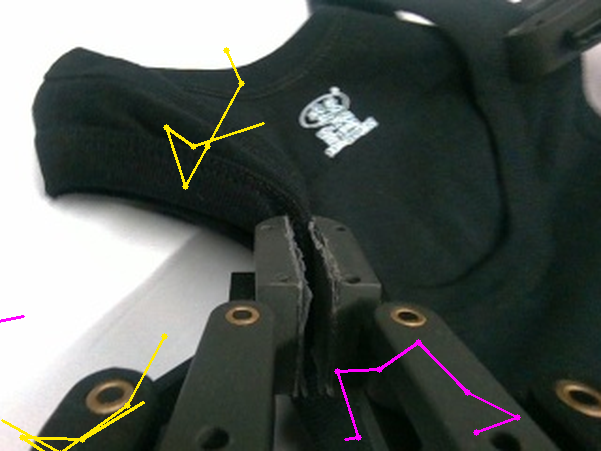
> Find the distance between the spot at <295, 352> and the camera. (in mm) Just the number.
80
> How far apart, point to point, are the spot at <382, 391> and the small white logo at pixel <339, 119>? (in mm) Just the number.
115
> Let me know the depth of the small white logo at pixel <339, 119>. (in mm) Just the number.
163
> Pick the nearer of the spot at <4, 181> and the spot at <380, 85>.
spot at <4, 181>
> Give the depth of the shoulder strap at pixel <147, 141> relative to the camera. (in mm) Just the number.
102
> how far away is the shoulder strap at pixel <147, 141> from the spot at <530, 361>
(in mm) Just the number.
125
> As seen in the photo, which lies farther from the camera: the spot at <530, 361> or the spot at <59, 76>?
spot at <530, 361>
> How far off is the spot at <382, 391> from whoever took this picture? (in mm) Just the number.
73
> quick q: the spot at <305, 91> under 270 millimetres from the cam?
Yep
